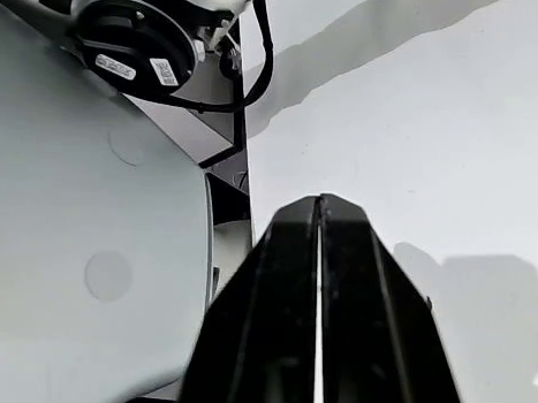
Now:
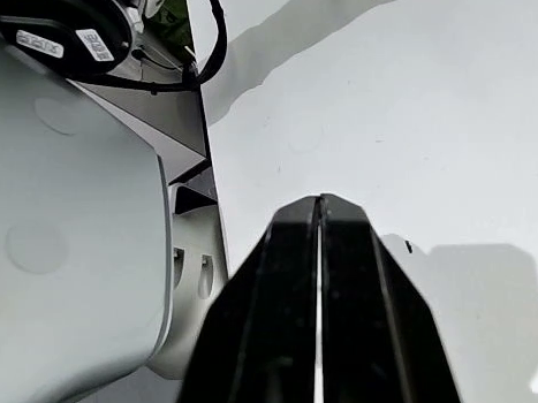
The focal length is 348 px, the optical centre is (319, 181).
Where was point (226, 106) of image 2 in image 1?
[266, 119]
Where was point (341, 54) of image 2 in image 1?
[379, 85]
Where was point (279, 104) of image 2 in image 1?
[316, 126]
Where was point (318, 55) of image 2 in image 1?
[357, 83]
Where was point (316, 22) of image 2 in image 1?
[356, 48]
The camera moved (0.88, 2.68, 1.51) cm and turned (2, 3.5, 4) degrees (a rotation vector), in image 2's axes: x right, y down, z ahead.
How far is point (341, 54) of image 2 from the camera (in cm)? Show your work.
Same point in image 1: (379, 85)
Lens distortion: small
With the camera's turn undone = (379, 85) rotated by (-2, -3.5, -4) degrees = (351, 96)
Disparity in y = 96 - 54 = 42 px
Pixels from centre = 96 - 181 = -85 px
Depth = (focal length * move down - pixels from centre * move ahead) / disparity = (348 * 2.68 - (-85) * 1.51) / 42 = (932.64 - (-128.35)) / 42 = 1060.99 / 42 = 25.3 cm
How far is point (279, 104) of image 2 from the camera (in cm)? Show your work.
Same point in image 1: (316, 126)
Lens distortion: small
With the camera's turn undone = (316, 126) rotated by (-2, -3.5, -4) degrees = (291, 139)
Disparity in y = 139 - 104 = 35 px
Pixels from centre = 139 - 181 = -42 px
Depth = (focal length * move down - pixels from centre * move ahead) / disparity = (348 * 2.68 - (-42) * 1.51) / 35 = (932.64 - (-63.42)) / 35 = 996.06 / 35 = 28.5 cm
